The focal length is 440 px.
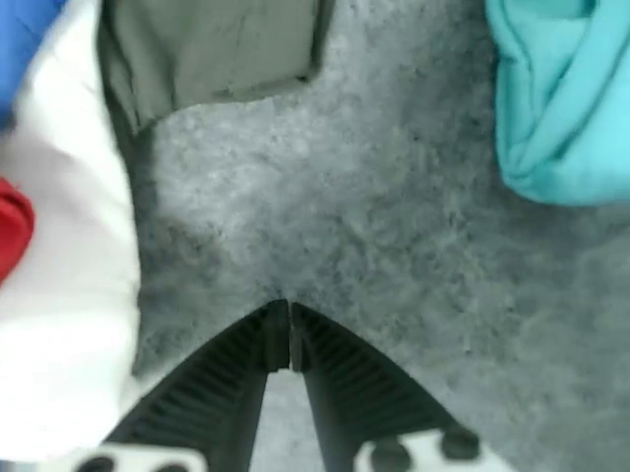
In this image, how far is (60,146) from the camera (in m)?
0.10

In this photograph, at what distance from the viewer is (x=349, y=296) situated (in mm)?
123

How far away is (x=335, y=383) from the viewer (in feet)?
0.31

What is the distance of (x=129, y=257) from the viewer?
11.0 cm

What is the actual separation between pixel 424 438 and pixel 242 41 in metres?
0.09

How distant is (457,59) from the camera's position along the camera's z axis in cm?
11.3

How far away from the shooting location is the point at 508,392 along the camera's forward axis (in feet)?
0.41

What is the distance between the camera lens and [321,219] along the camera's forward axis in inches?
4.76

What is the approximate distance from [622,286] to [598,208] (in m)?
0.02

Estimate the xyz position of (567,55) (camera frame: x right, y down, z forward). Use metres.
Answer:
(0.054, -0.038, 0.094)

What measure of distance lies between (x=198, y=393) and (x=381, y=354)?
0.133 feet

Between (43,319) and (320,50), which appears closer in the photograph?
(43,319)

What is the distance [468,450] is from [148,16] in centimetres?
10.9

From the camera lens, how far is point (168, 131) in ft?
0.40

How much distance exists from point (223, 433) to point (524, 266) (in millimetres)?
86

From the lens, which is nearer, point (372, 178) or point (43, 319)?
point (43, 319)

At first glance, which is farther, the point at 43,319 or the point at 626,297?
the point at 626,297

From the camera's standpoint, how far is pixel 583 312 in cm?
11.9

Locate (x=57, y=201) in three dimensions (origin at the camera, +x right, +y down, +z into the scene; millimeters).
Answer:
(-57, -8, 100)

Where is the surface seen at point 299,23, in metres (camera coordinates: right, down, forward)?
(-0.003, -0.049, 0.103)
